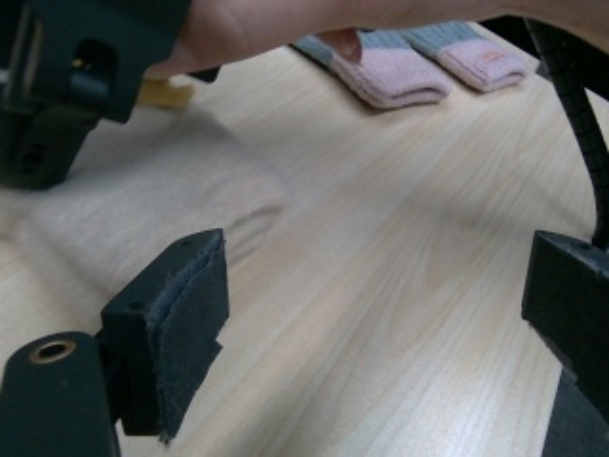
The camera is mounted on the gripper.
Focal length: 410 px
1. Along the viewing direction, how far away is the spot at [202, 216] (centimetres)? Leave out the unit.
18.4
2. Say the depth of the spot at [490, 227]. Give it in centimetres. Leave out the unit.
22.4
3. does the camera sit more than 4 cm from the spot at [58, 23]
Yes
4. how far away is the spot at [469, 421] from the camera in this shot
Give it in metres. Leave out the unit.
0.152
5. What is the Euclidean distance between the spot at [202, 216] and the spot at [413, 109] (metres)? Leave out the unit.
0.174
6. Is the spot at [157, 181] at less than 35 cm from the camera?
Yes
